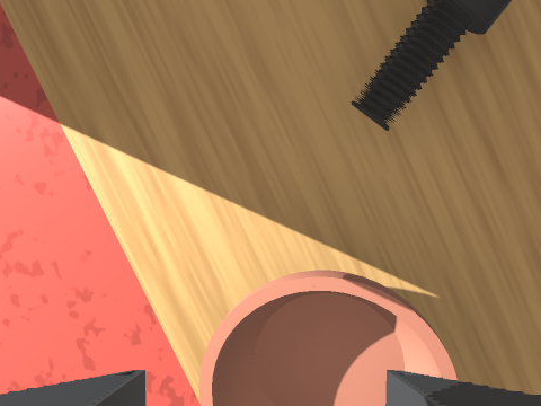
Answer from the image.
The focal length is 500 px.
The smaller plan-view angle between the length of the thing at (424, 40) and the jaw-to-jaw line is 54 degrees.
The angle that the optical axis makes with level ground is 77 degrees.
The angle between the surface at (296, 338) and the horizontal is 0 degrees.
